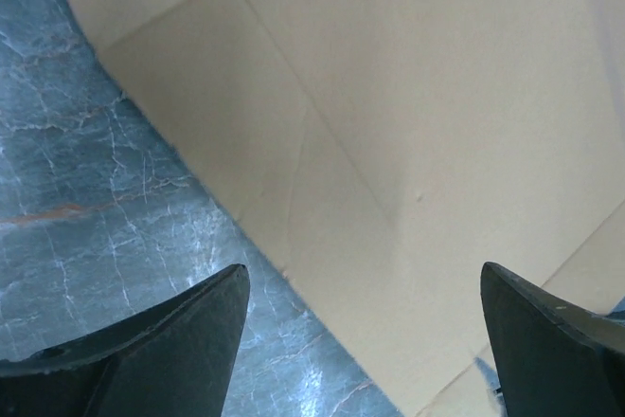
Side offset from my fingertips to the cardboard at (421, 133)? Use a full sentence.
For the fingers to line up with the cardboard, the hand should shift 3.5 centimetres right.
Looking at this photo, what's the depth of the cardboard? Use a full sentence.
The depth at the cardboard is 24.6 centimetres.
